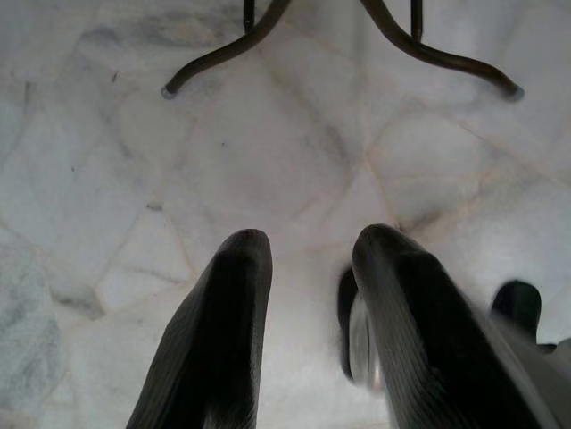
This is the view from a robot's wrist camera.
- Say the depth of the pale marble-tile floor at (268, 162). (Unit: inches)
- 26.2 in
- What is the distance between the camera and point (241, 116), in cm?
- 67.5 cm
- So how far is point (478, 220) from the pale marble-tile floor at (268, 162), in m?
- 0.379 m
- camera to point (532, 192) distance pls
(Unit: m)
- 0.616 m
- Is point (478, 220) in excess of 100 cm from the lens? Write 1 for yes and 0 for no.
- 0
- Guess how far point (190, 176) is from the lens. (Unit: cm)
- 68.2 cm
